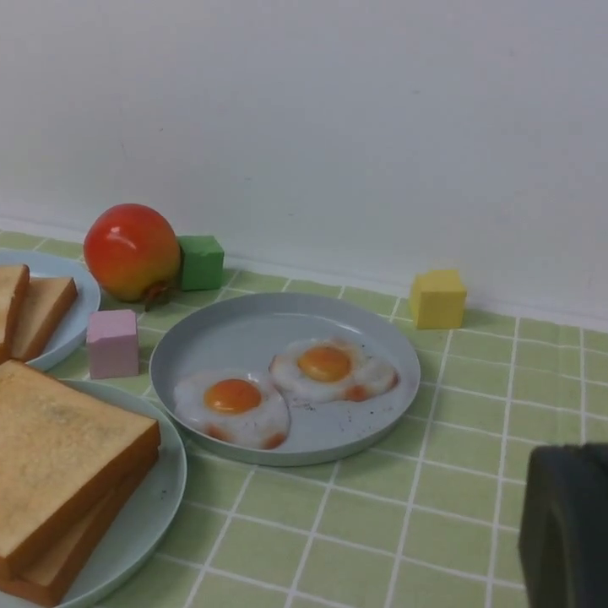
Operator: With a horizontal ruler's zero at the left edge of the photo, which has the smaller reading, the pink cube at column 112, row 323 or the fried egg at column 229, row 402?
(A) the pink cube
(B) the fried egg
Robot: A
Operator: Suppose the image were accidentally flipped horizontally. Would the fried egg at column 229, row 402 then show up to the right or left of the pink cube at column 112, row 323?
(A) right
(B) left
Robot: B
